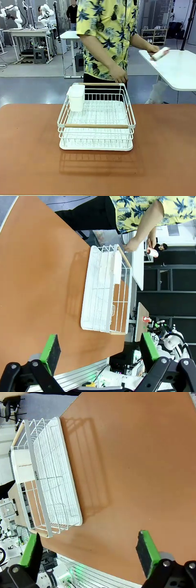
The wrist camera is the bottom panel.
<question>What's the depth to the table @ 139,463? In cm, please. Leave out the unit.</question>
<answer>39.6</answer>
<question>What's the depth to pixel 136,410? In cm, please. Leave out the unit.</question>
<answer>37.2</answer>
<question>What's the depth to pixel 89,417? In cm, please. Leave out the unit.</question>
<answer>50.3</answer>
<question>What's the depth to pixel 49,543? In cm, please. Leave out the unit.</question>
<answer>103.1</answer>
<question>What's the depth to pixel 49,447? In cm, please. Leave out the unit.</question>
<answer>65.3</answer>
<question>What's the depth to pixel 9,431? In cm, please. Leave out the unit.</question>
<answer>397.6</answer>
